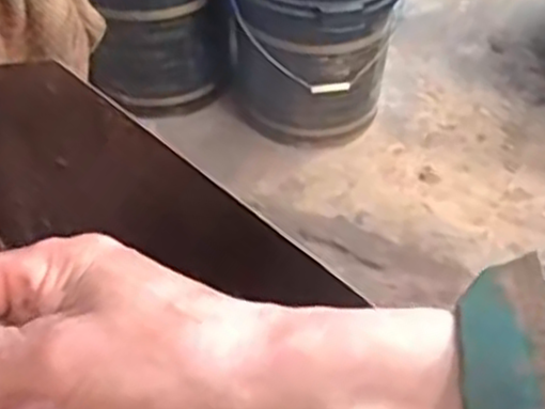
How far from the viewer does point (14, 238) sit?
0.577 metres

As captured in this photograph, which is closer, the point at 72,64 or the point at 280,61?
the point at 72,64

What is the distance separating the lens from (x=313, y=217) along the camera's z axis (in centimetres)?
169.7

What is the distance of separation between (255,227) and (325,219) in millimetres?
1246

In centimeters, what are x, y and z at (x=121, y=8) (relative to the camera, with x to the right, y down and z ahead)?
(-31.4, -41.1, 175.0)

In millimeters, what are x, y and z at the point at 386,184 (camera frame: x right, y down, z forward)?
(246, -44, 1755)

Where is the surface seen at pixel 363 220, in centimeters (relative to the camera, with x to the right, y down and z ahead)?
(19.2, 3.4, 171.1)

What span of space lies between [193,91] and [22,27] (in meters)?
1.312

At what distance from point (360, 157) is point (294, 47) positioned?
35.8 cm

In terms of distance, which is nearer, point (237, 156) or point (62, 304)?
point (62, 304)

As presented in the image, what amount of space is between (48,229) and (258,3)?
1.143m

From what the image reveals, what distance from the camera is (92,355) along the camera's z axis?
0.836 feet

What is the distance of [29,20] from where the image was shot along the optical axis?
0.635 m

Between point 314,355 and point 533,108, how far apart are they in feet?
6.172

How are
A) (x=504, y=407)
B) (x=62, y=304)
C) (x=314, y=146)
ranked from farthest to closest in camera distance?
(x=314, y=146) > (x=62, y=304) > (x=504, y=407)

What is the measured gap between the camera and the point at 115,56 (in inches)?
72.62

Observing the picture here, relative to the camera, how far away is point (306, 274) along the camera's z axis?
438 mm

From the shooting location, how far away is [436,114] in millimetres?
1962

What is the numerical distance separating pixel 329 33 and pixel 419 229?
447mm

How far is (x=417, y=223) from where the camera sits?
1715 mm

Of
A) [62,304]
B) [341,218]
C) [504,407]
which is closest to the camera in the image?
[504,407]

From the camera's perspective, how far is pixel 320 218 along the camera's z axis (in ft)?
5.537

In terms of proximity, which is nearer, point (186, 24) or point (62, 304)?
point (62, 304)
